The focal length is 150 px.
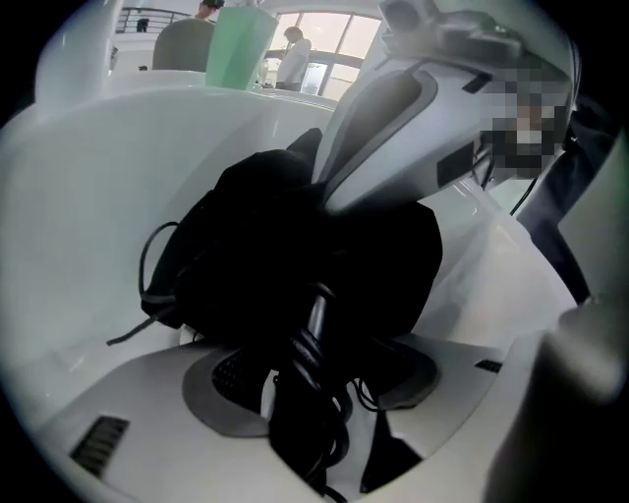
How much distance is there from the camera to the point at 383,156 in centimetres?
4.6

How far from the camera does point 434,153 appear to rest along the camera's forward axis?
35 mm

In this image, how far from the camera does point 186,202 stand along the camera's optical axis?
0.102m

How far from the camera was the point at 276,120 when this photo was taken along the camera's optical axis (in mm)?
137

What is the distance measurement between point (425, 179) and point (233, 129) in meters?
0.163

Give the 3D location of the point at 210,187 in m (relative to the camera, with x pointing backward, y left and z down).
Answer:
(-0.119, 0.099, -0.063)

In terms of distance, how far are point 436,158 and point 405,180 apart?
13mm

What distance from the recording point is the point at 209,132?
0.090 meters

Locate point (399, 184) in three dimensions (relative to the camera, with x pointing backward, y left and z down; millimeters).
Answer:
(-47, -32, -25)

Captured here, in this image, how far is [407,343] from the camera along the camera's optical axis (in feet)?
0.223

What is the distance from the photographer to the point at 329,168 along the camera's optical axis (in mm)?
69

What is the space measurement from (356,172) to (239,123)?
142 mm

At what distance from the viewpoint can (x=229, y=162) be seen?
0.125 m

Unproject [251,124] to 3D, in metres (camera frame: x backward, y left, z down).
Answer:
(-0.121, 0.066, -0.136)

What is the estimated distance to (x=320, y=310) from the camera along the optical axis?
9.3cm
